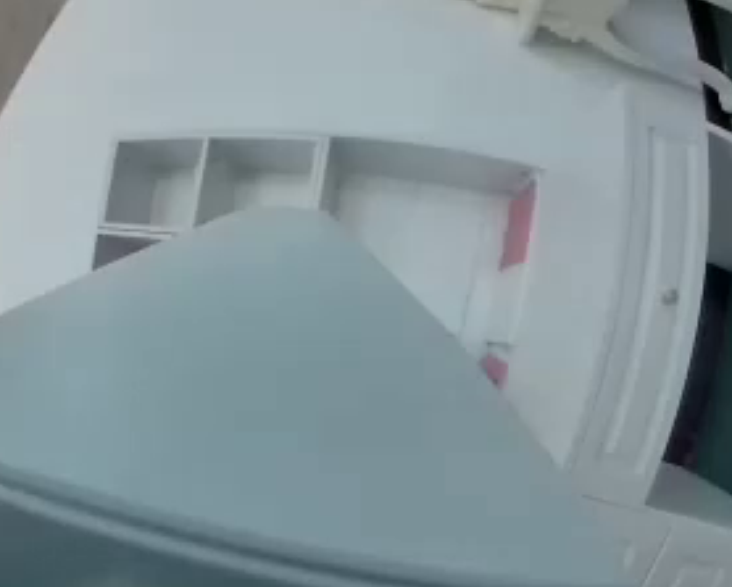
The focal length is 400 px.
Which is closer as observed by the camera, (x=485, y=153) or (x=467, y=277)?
(x=485, y=153)

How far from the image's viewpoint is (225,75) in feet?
4.300

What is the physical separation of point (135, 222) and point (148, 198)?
0.108 m

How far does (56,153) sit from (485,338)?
1743 millimetres

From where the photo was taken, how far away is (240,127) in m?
1.290

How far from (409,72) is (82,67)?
131.0 cm

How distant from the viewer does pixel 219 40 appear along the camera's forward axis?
1.326 metres

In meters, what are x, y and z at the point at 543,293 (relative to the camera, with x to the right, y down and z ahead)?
(0.409, -0.008, 0.979)

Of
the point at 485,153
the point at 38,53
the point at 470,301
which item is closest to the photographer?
the point at 485,153

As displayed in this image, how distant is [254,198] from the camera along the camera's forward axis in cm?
127.2

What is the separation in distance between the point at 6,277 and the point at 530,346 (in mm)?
1950

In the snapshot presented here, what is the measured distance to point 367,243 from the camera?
1263 millimetres

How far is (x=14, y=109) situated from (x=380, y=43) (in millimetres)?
1638

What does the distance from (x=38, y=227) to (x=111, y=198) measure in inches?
24.60

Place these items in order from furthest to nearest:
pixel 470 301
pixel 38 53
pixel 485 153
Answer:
pixel 38 53
pixel 470 301
pixel 485 153

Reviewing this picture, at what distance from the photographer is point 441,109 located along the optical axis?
1.266m

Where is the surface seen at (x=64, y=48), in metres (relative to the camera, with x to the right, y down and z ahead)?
(-1.211, -1.214, 1.371)

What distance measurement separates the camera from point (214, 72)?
4.308 feet

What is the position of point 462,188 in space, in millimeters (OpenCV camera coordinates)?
(288, -307, 1264)

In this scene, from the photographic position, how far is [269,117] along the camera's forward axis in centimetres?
128.9

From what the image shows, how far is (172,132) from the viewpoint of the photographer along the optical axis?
103.8cm

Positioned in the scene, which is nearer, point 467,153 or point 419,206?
point 467,153

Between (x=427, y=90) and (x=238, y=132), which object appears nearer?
(x=238, y=132)
